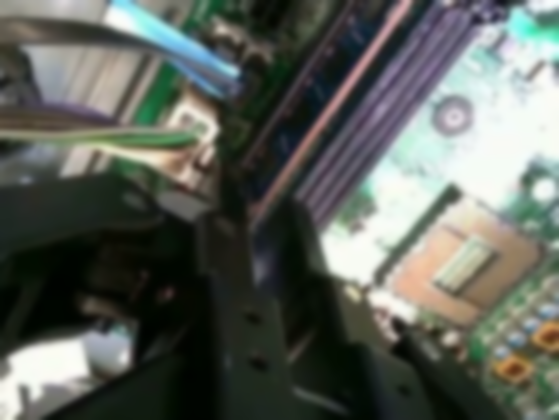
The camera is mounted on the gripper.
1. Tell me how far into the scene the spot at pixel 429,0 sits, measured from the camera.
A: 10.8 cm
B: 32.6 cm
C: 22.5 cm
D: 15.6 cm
D
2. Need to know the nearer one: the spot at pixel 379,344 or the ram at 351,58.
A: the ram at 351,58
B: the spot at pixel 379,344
B
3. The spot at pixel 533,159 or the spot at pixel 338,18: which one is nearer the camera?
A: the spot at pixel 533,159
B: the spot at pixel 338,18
B
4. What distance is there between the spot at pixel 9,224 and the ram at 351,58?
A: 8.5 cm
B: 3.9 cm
A
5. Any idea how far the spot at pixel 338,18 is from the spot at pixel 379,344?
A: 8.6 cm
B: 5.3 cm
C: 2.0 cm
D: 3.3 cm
A
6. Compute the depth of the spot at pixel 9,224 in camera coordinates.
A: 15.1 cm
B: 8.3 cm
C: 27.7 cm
B
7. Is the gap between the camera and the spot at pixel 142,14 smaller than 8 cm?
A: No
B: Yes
A
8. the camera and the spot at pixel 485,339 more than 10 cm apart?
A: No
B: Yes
B
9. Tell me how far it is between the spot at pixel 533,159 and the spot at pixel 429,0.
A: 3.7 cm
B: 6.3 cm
B
